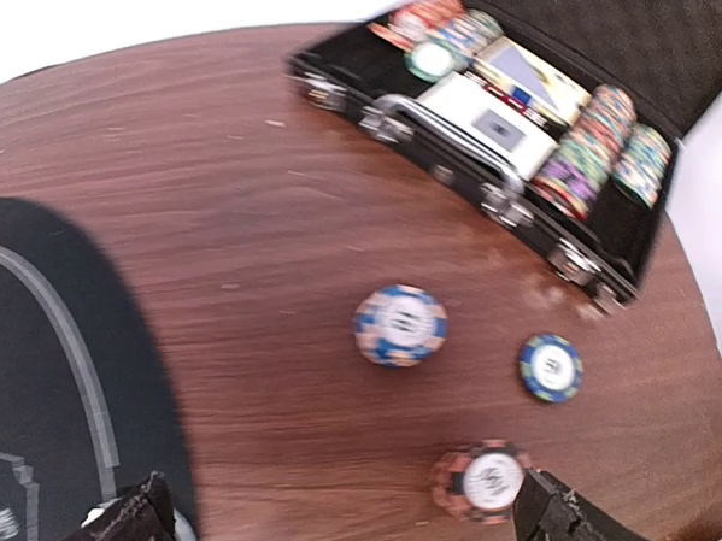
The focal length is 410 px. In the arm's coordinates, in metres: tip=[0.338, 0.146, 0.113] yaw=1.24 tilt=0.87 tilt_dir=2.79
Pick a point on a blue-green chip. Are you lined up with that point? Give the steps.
Blue-green chip: at (551, 364)
Spot straight below the gripper: (345, 490)
Offset right in the image: about 0.118 m
Offset up in the image: about 0.059 m
Image right, in the arm's axes = (cos(yaw), sin(yaw)) = (cos(1.24), sin(1.24)) = (0.325, 0.946)
Image up, in the arm's axes = (-sin(yaw), cos(yaw)) = (-0.946, 0.325)
Move = offset right * image right + offset up * image up = 0.118 * (0.325, 0.946) + 0.059 * (-0.946, 0.325) = (-0.017, 0.131) m
Goal = tip + move = (0.338, 0.146) + (-0.017, 0.131) = (0.321, 0.277) m
Length of the move = sqrt((-0.017)^2 + 0.131^2) = 0.132 m
Lined up (within 0.02 m)? 0.132 >= 0.02, so no
